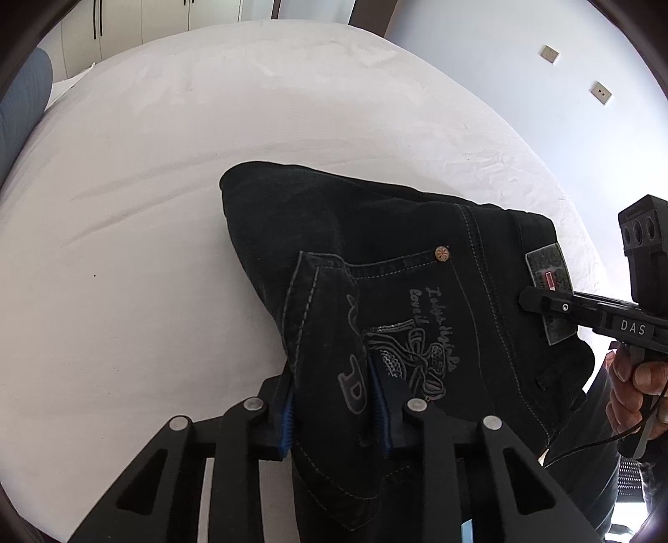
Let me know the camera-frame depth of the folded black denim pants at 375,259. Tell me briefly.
Close to 157 millimetres.
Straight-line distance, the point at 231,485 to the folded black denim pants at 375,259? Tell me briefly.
Best guess: 140 millimetres.
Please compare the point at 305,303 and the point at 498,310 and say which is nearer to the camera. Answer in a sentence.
The nearer one is the point at 305,303.
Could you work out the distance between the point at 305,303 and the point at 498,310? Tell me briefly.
Looks like 128 millimetres.
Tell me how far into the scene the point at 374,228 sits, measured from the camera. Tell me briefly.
Estimated at 164 millimetres.
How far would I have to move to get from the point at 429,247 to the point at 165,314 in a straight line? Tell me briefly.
Best guess: 182 millimetres.
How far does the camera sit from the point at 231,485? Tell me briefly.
43 millimetres or so.
